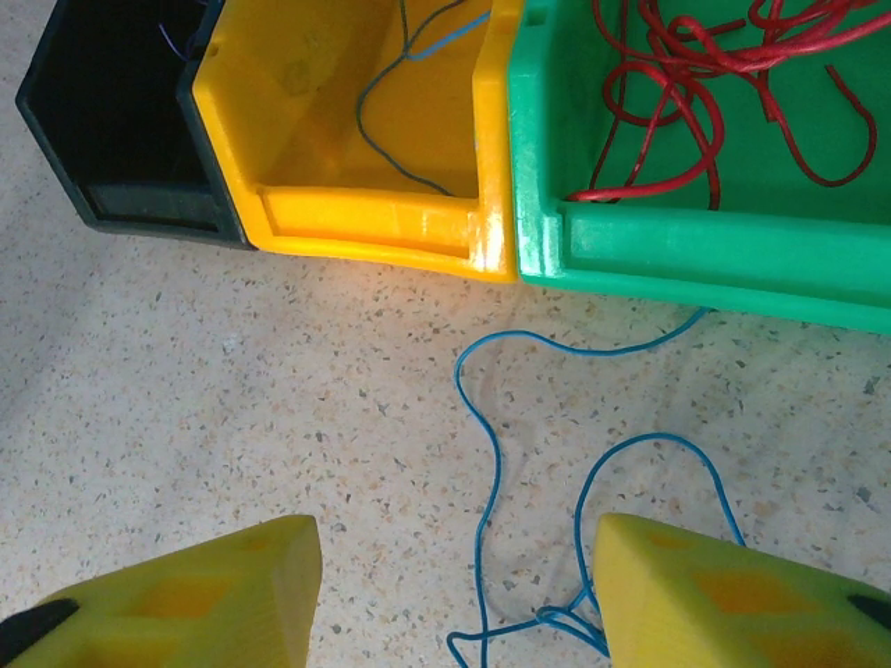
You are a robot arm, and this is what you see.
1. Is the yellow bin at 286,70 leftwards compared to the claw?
Yes.
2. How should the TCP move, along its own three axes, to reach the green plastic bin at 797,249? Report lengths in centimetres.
right by 8.9; up by 3.1; forward by 6.8
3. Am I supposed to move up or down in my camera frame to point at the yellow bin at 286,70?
up
